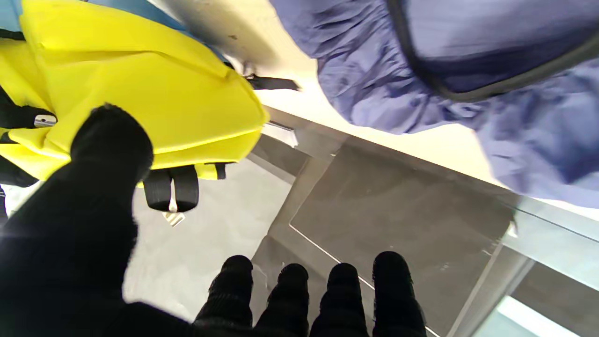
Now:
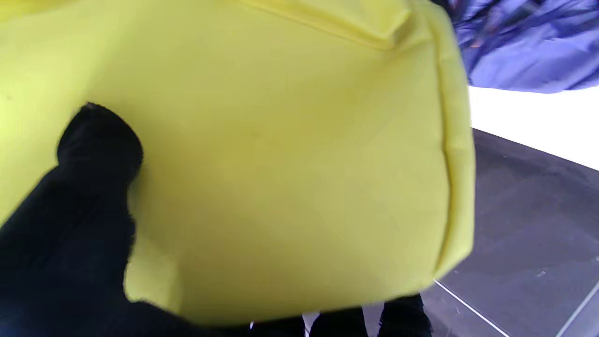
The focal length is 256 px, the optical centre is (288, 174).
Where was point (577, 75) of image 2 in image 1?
[407, 124]
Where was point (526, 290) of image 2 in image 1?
[435, 281]
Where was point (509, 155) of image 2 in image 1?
[417, 167]
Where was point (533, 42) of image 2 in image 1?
[378, 99]
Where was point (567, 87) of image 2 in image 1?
[404, 131]
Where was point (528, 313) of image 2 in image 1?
[438, 301]
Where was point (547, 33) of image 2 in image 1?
[384, 93]
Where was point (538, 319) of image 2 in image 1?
[445, 305]
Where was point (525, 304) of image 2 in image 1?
[435, 294]
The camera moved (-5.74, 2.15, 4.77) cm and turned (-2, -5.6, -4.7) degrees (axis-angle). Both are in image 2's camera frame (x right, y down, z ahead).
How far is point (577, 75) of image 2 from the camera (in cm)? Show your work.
In image 1: (407, 124)
Lens distortion: too large to triangulate
Depth ~ 16.0 cm
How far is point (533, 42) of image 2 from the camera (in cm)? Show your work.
In image 1: (378, 99)
Lens distortion: small
With the camera's turn undone = (378, 99) rotated by (2, 5.6, 4.7) degrees = (415, 95)
Disparity in x = 415 - 533 = -118 px
Pixels from centre = 415 - 288 = 127 px
Depth = (focal length * move right - pixels from centre * move ahead) / disparity = (256 * (-5.74) - 127 * 4.77) / (-118) = (-1469.44 - 605.79) / (-118) = -2075.23 / (-118) = 17.6 cm
